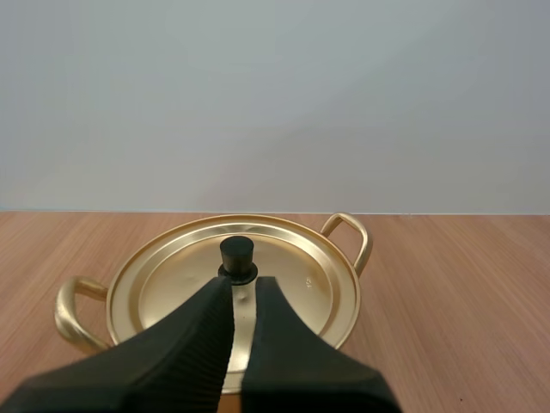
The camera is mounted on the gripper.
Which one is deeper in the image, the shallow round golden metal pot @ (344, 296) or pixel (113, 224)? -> Pixel (113, 224).
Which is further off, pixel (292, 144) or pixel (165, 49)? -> Pixel (292, 144).
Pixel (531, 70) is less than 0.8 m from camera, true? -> Yep.
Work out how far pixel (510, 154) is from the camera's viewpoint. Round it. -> 0.42 m.
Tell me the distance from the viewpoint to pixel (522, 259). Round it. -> 0.38 m.
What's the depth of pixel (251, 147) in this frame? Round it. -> 0.40 m.
